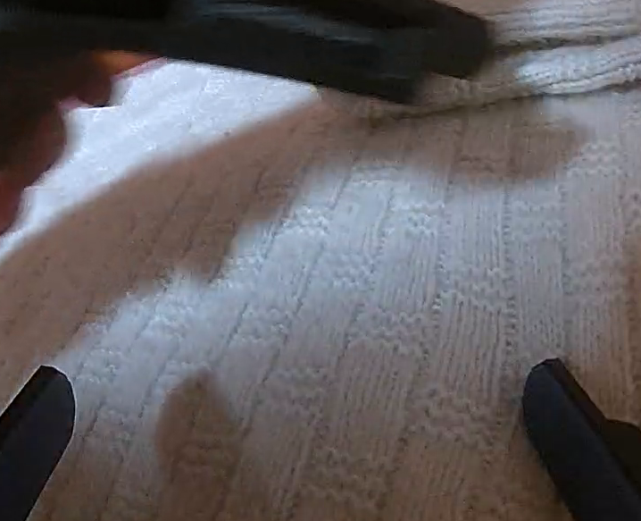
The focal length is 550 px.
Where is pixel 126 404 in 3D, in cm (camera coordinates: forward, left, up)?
(15.1, 5.6, -4.3)

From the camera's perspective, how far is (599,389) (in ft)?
0.326

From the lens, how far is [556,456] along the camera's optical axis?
89 mm

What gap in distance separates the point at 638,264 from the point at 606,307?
1.4 cm

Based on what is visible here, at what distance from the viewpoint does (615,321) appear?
4.21 inches

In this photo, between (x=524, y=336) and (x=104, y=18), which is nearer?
(x=104, y=18)

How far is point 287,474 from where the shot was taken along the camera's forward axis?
11.6cm

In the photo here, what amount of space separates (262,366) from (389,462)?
1.81 inches

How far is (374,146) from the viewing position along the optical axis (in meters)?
0.186

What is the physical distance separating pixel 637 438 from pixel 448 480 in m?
0.038

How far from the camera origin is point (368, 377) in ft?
0.413

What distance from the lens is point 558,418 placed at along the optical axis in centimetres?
9.1

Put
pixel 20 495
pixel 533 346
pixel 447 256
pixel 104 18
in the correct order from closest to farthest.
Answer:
pixel 104 18
pixel 20 495
pixel 533 346
pixel 447 256

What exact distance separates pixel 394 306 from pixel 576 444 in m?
0.062

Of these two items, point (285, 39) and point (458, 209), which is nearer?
point (285, 39)

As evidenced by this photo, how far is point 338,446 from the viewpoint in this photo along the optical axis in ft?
0.382

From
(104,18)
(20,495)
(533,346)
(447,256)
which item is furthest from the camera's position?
(447,256)

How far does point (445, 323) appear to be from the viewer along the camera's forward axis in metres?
0.127

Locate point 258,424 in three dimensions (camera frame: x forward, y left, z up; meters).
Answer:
(0.129, 0.015, -0.040)

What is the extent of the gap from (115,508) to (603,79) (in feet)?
0.605

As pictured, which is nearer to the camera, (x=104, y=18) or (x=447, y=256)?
(x=104, y=18)

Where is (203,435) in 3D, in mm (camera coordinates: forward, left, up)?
(132, 29, -45)

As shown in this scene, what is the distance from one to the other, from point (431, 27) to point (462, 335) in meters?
0.071
